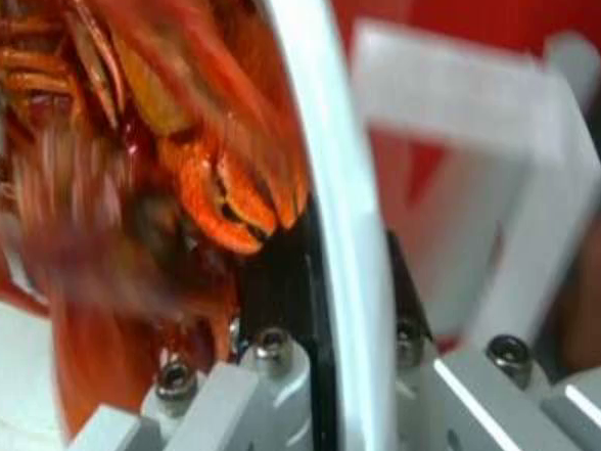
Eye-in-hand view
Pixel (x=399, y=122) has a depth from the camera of twenty-four centimetres.
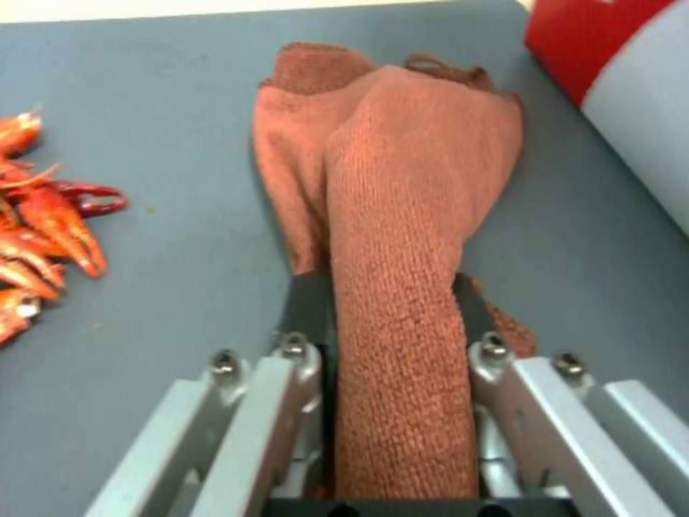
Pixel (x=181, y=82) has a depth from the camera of twenty-two centimetres.
